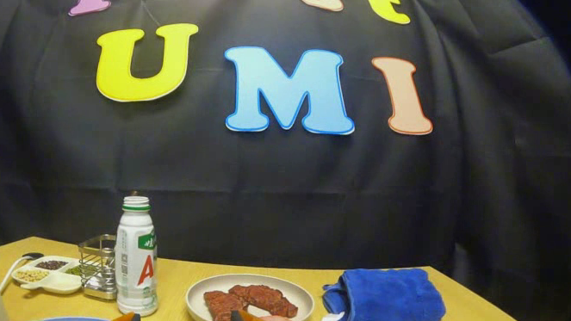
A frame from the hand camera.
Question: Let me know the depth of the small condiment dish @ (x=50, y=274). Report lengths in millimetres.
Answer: Approximately 347 mm.

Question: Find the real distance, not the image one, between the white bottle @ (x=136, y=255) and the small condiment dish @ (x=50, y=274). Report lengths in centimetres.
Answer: Approximately 25.9 cm.

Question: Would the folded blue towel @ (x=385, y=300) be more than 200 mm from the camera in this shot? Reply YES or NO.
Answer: YES.

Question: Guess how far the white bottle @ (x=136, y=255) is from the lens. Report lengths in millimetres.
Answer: Approximately 326 mm.

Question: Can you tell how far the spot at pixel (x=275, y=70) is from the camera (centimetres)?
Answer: Approximately 77.1 cm.

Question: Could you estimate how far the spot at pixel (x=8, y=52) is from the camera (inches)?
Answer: Approximately 22.2 in.

